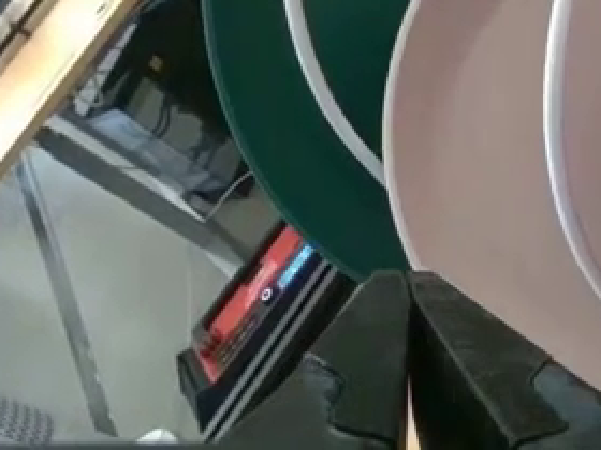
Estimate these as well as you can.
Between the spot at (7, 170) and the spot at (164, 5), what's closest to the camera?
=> The spot at (7, 170).
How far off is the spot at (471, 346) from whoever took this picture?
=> 7.7 centimeters.
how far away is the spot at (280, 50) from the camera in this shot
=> 23.4 centimeters.
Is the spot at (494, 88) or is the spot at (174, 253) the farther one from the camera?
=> The spot at (174, 253).
